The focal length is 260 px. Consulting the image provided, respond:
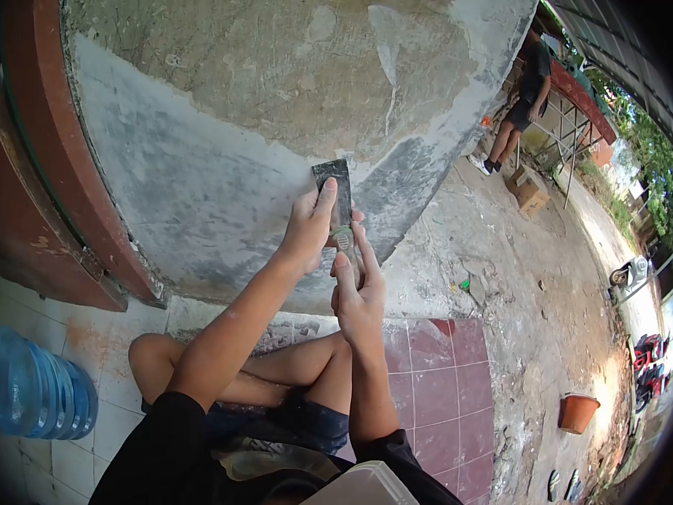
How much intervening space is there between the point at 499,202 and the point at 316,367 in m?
1.812

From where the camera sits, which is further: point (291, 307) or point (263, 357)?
point (291, 307)

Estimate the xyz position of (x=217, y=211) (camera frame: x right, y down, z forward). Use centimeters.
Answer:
(-20.3, -7.1, 40.5)

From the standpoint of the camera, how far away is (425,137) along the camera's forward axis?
30.3cm

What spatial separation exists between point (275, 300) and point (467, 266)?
1157mm

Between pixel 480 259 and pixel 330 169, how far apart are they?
4.010ft

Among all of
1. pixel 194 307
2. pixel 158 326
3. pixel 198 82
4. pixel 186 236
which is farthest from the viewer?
pixel 194 307

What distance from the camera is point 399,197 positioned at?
0.394 m

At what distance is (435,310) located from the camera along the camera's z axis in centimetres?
98.7

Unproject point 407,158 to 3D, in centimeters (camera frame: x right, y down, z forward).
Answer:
(10.0, -12.9, 33.2)

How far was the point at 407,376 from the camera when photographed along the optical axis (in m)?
0.777

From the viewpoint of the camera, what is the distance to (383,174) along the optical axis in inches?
14.03

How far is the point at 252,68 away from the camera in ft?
0.718

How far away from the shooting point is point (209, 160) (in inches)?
12.48

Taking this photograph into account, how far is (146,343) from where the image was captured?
17.30 inches

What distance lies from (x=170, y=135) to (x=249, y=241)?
0.255m

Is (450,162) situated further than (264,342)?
No

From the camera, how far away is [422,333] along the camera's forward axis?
2.897ft

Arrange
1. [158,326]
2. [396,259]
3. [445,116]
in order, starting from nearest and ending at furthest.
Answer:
[445,116]
[158,326]
[396,259]

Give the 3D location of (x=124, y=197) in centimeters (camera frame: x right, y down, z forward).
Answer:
(-38.2, -10.4, 34.6)

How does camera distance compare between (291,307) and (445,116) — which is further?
(291,307)

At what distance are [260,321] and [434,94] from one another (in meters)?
0.352

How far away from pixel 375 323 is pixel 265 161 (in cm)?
25.7
